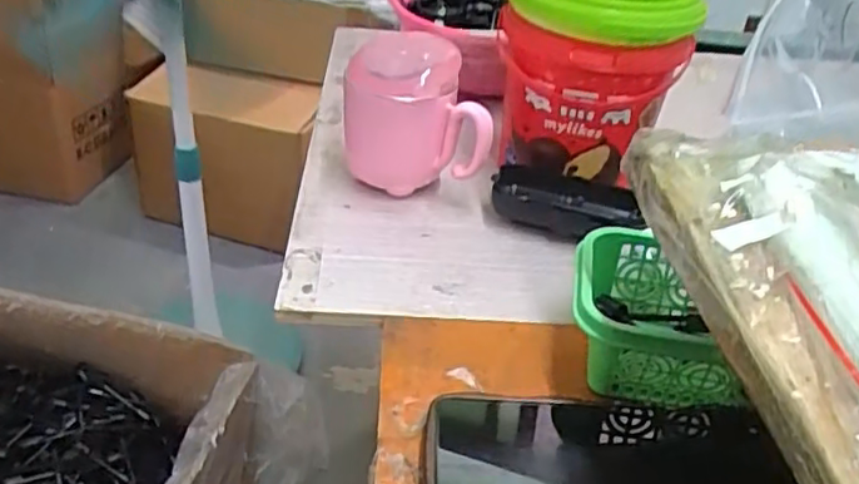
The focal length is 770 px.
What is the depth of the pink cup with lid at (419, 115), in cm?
55.9
